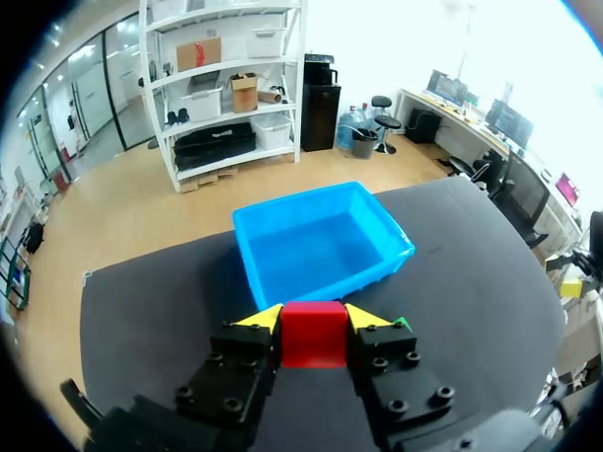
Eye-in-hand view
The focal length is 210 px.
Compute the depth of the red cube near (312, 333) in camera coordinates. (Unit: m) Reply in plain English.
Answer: The depth of the red cube near (312, 333) is 0.101 m.
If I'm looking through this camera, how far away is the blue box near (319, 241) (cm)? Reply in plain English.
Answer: The camera sees the blue box near (319, 241) at a depth of 35.5 cm.
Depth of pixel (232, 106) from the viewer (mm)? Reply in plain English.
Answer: The estimated depth of pixel (232, 106) from the camera is 1286 mm.
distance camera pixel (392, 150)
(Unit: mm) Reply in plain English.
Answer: The estimated depth of pixel (392, 150) from the camera is 2114 mm.
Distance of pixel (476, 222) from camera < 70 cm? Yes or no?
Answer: yes
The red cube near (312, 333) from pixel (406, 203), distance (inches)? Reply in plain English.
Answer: The distance separating the red cube near (312, 333) and pixel (406, 203) is roughly 16.8 in.
